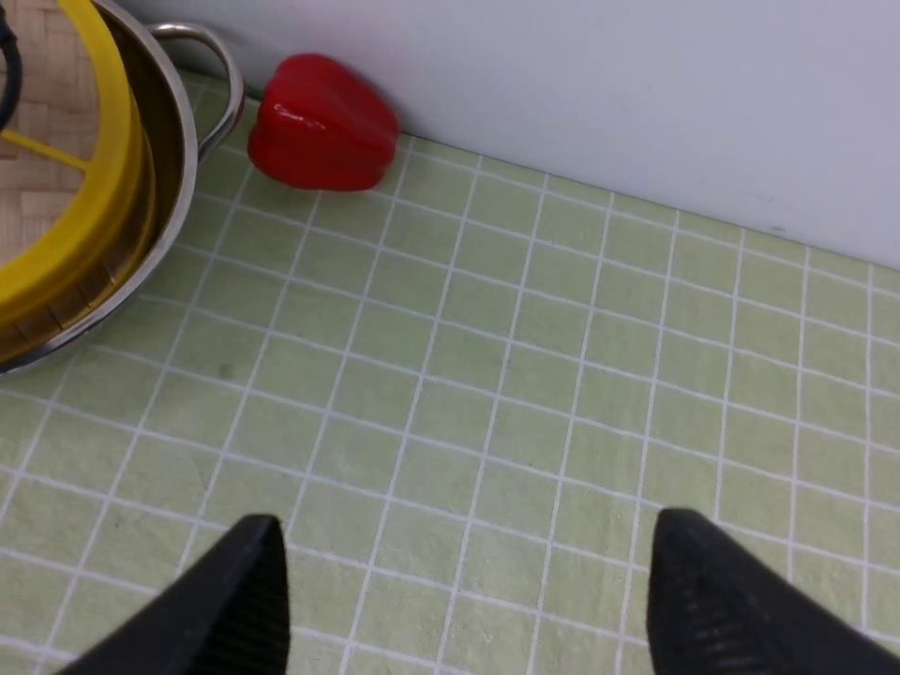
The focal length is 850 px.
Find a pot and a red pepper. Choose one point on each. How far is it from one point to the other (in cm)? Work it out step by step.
Pot: pixel (184, 170), depth ≈ 46.4 cm
Red pepper: pixel (324, 121), depth ≈ 50.8 cm
Difference across the image ≈ 8.0 cm
Depth difference = 50.8 − 46.4 = 4.4 cm
Straight-line distance = √(difference across the image² + depth difference²) = √(8.0² + 4.4²) = 9.1 cm
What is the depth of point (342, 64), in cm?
54.5
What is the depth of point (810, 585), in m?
0.506
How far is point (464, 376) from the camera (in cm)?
52.4
